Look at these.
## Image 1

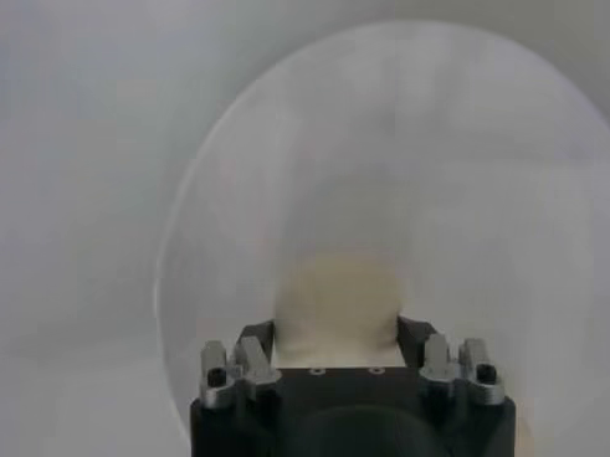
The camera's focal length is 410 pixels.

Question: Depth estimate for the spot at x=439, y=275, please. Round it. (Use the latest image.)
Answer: Roughly 26 cm.

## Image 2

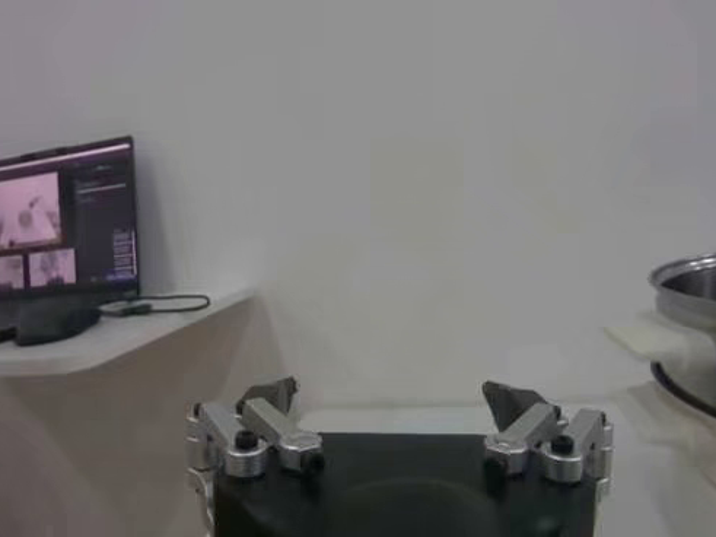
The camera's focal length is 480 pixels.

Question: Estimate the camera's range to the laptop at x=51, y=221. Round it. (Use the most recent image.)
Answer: Depth: 79 cm.

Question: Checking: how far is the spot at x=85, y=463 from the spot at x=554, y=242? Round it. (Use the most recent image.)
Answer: ~86 cm

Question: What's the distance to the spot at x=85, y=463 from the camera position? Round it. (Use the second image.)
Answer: 84 cm or so.

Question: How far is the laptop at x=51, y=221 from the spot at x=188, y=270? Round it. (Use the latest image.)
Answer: The distance is about 24 cm.

